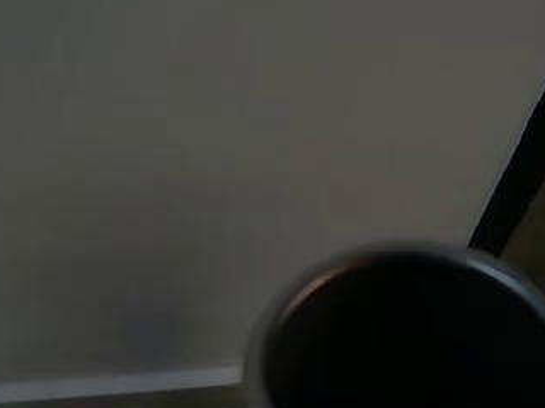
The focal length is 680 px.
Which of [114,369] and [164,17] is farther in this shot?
[114,369]

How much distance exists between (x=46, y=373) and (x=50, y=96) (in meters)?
0.331

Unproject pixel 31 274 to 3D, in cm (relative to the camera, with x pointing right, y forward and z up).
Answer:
(-16.3, 47.6, -4.9)

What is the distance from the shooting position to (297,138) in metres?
0.395

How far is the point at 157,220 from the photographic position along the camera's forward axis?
44.1 centimetres

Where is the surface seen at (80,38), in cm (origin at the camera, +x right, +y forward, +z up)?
(-8.8, 32.9, 7.6)

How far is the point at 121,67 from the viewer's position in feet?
1.133

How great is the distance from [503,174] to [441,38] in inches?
5.04

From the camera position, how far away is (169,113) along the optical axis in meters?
0.372

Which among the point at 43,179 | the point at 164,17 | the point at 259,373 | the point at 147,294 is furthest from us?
the point at 147,294

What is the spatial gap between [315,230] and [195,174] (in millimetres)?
100

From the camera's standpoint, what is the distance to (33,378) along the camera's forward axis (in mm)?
605

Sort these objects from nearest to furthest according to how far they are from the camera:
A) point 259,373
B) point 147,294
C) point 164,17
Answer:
point 259,373 < point 164,17 < point 147,294

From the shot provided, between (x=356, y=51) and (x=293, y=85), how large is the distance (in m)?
0.038

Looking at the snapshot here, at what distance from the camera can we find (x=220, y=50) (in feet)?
1.120

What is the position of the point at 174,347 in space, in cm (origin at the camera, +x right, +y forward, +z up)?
(-8.3, 58.7, -12.5)

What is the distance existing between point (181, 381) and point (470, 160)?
13.60 inches

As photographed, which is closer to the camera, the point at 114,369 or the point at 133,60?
the point at 133,60

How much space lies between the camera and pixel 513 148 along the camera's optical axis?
16.38 inches

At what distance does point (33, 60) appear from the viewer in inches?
13.30

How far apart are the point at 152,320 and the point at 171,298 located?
39 millimetres

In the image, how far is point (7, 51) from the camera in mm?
333

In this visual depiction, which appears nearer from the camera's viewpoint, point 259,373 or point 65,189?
point 259,373
